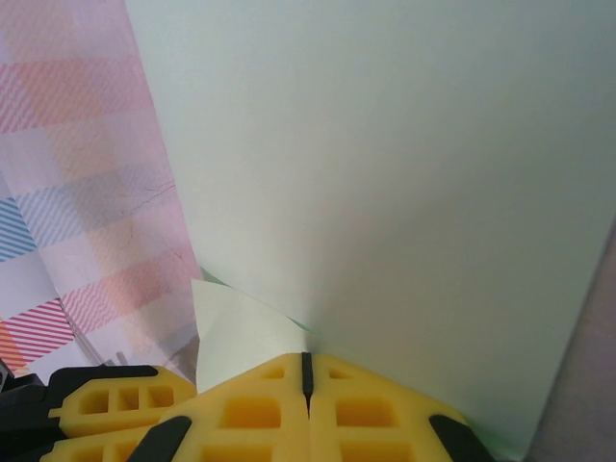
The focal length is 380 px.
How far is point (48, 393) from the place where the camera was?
0.139m

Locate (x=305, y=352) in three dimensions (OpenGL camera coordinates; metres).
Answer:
(0.001, -0.030, -0.094)

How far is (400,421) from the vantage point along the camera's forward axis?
0.063m

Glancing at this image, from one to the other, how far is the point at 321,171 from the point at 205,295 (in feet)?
0.226

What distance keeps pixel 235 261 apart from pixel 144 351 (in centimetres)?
18.2

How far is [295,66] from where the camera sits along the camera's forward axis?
0.206 ft

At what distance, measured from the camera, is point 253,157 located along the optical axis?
81mm

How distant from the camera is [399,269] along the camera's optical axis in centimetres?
6.3

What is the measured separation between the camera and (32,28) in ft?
0.524

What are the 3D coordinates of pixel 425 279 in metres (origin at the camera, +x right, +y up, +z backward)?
(0.019, -0.007, -0.060)

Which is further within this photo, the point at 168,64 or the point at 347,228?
the point at 168,64

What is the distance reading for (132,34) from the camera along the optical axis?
99mm

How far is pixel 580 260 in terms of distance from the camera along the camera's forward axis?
4.3 centimetres

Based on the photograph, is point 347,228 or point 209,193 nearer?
point 347,228

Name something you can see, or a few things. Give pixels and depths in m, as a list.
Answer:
- paper (404, 164): 0.055 m

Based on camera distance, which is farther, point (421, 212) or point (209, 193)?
point (209, 193)

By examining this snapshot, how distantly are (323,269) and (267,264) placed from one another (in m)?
0.020

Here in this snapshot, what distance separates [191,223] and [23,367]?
672 mm
